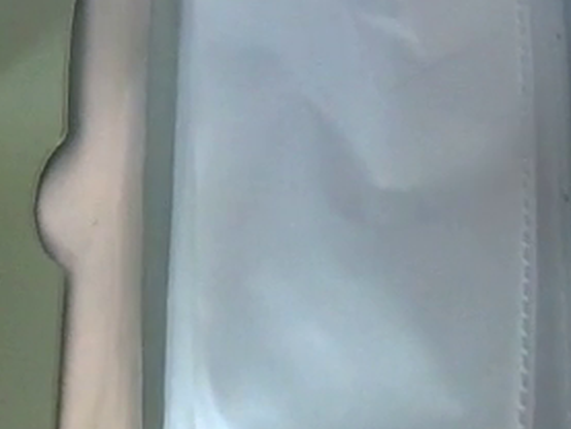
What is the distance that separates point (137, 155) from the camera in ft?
0.48

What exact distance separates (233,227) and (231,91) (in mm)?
21

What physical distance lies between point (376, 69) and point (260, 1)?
0.078 ft

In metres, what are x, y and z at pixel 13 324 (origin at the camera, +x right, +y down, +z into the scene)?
(-0.047, 0.019, 0.143)

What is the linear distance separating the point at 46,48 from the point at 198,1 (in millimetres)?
37

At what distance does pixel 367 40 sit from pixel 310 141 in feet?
0.06

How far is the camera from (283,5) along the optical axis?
0.12 metres

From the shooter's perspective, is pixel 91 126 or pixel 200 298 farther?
pixel 91 126

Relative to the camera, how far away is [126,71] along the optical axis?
14.8 centimetres

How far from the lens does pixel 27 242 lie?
0.481ft

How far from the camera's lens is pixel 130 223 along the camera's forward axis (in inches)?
5.66

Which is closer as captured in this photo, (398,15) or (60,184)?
(398,15)

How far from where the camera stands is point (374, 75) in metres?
0.11

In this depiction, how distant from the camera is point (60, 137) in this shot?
15.0cm

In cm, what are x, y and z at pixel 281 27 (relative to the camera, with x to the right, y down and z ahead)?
(-0.1, -2.9, 12.3)

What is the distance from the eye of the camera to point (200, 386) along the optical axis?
0.12 m

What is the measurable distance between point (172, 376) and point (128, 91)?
0.05 metres

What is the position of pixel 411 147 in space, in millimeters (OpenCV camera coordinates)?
(18, -9, 111)

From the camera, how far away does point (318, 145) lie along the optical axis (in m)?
0.12

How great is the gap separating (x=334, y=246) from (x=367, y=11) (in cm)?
3.4

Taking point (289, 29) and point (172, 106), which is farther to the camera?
point (172, 106)
